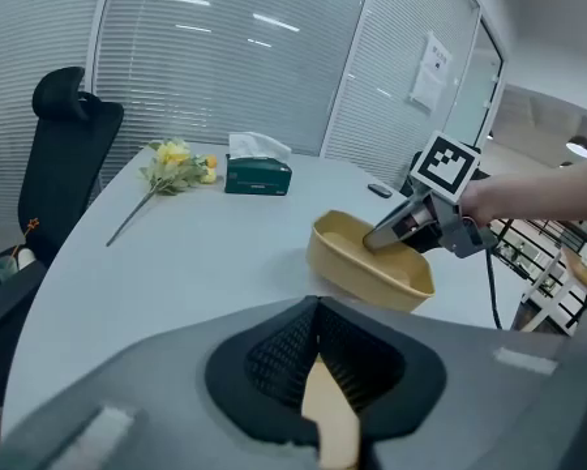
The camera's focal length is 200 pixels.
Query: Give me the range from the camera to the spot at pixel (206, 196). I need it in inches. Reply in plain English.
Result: The z-distance from the camera to the spot at pixel (206, 196) is 16.7in.
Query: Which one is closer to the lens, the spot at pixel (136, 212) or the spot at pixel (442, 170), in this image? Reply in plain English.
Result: Of the spot at pixel (136, 212) and the spot at pixel (442, 170), the shallower in depth is the spot at pixel (442, 170).
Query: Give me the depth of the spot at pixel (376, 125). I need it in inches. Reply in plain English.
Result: Relative to the camera, the spot at pixel (376, 125) sits at a depth of 39.0in.
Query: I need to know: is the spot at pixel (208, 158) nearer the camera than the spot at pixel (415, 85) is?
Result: Yes.
